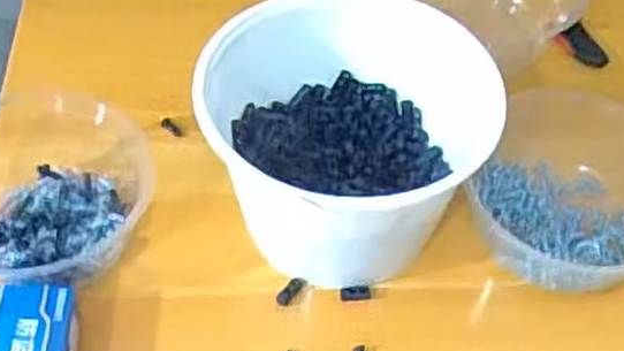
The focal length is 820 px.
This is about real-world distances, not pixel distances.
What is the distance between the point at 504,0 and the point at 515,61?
0.05m

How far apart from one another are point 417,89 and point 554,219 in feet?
0.40

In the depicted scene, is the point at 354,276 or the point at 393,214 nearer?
the point at 393,214

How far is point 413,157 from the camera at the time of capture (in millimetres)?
523

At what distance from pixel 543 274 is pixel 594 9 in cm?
29.3

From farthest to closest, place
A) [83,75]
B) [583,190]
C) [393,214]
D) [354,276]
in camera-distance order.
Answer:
1. [83,75]
2. [583,190]
3. [354,276]
4. [393,214]

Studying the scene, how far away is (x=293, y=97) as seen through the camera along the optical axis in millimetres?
544

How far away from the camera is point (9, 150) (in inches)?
22.54

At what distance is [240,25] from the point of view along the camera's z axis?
1.585ft

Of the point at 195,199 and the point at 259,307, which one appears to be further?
the point at 195,199

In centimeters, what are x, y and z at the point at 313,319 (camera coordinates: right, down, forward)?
(0.1, 8.6, 48.7)

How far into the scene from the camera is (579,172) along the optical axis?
540mm

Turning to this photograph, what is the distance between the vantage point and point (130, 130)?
0.50 metres

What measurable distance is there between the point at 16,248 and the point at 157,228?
0.08 meters

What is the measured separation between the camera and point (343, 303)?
1.616 feet

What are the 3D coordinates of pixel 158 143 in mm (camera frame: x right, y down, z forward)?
(-104, -22, 568)

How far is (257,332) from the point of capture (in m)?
0.48

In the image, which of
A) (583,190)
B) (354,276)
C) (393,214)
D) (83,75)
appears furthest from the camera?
(83,75)

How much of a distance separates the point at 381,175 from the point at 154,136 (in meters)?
0.16

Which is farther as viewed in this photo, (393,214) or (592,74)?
(592,74)

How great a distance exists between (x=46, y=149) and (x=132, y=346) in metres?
0.17

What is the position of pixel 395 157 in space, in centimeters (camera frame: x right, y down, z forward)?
(5.3, -1.2, 52.4)

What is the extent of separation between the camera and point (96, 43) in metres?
0.62
